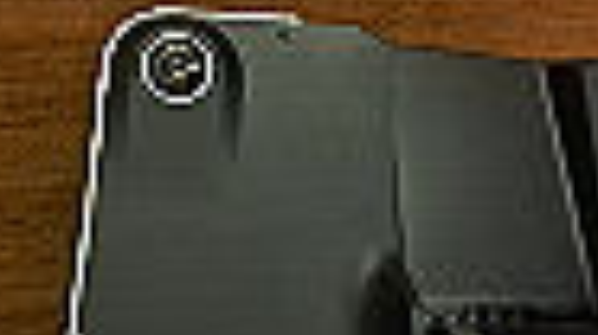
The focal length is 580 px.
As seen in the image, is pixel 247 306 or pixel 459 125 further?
pixel 459 125

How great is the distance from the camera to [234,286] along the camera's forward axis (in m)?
0.419

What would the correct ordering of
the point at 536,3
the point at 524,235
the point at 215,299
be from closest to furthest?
1. the point at 215,299
2. the point at 524,235
3. the point at 536,3

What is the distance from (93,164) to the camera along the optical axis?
16.76 inches

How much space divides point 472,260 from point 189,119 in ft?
0.829

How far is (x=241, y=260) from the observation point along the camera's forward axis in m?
0.424

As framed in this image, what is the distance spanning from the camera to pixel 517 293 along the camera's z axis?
47.2 centimetres

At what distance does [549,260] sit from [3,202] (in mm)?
562

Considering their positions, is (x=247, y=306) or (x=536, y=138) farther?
(x=536, y=138)

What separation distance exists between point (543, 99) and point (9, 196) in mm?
568

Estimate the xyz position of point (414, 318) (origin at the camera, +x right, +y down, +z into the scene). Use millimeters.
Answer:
(81, 105, 404)

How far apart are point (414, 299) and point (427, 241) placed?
0.063 metres

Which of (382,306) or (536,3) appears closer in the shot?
(382,306)

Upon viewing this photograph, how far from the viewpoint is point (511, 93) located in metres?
0.535

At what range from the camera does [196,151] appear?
17.22 inches

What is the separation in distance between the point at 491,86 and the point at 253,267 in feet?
0.909

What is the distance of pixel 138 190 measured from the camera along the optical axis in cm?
42.5

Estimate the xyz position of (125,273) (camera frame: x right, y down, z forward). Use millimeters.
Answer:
(-119, 73, 411)

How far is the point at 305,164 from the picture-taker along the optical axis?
0.448m

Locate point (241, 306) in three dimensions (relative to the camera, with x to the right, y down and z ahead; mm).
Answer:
(-40, 97, 416)

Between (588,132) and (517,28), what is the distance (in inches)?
12.71

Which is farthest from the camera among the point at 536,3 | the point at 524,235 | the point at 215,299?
the point at 536,3

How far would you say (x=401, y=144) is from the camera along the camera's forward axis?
19.04 inches
